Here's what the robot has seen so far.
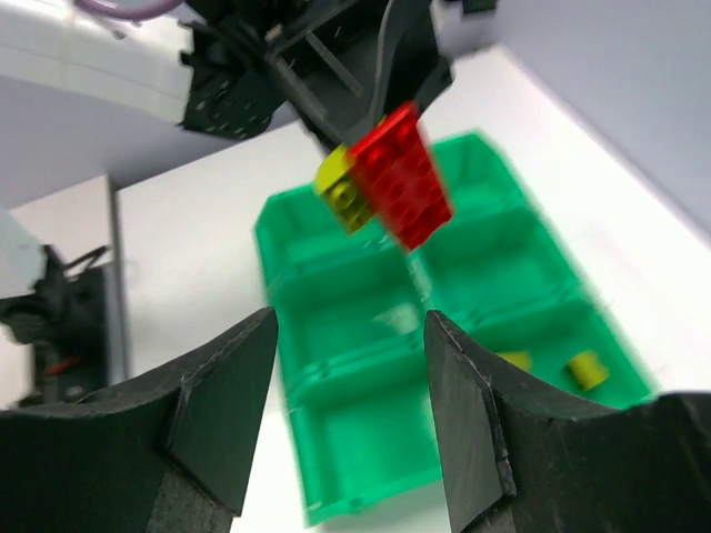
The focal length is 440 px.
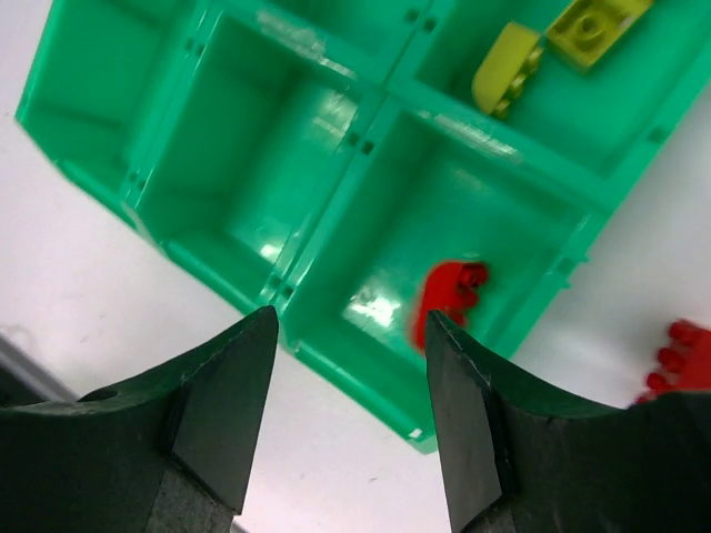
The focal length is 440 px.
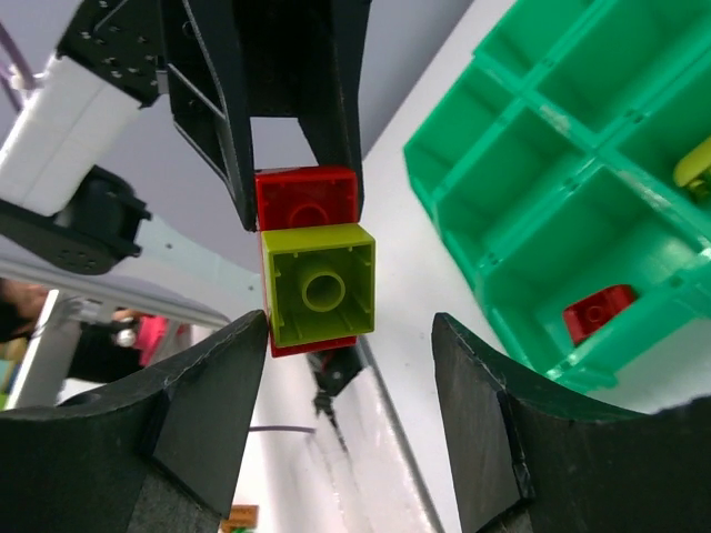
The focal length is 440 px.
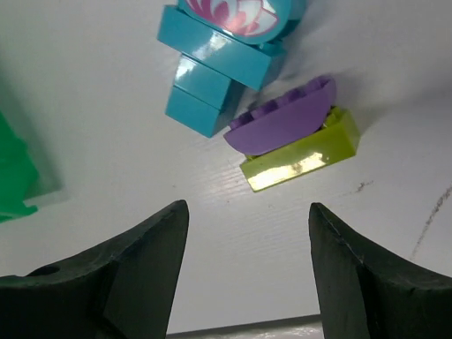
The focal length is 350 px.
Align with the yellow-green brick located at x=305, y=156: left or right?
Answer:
Right
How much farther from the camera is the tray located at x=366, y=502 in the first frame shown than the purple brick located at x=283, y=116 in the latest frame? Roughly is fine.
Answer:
0.17 m
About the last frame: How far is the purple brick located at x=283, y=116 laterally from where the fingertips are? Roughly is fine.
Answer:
Right 0.02 m
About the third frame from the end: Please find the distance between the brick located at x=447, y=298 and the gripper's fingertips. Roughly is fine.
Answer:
Roughly 0.12 m
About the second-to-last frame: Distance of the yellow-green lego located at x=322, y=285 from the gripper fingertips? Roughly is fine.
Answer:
Roughly 0.02 m
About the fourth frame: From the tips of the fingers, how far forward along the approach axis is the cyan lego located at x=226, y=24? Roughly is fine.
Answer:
Roughly 0.08 m
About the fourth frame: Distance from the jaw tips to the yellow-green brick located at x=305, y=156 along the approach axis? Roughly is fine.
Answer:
Roughly 0.04 m
